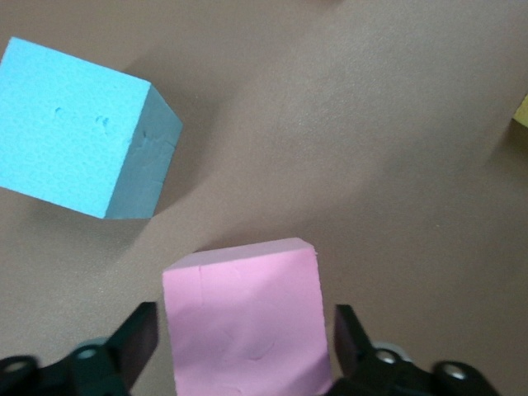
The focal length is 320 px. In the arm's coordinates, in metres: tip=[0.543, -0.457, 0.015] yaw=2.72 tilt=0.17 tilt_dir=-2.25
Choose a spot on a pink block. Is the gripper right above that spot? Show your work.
Pink block: pixel (243, 318)
Going straight down, the gripper lands at: (246, 322)
Error right in the picture ≈ -0.001 m
Error up in the picture ≈ 0.012 m
Picture right, in the arm's axes = (cos(yaw), sin(yaw)) = (cos(2.72), sin(2.72)) = (-0.912, 0.409)
Picture up, in the arm's axes = (-sin(yaw), cos(yaw)) = (-0.409, -0.912)
Move = error right * picture right + error up * picture up = -0.001 * (-0.912, 0.409) + 0.012 * (-0.409, -0.912) = (-0.004, -0.011) m
New position = tip + move = (0.543, -0.457) + (-0.004, -0.011) = (0.539, -0.468) m
Distance to move = sqrt((-0.004)^2 + (-0.011)^2) = 0.012 m
Lined up (within 0.02 m)? 0.012 < 0.02, so yes
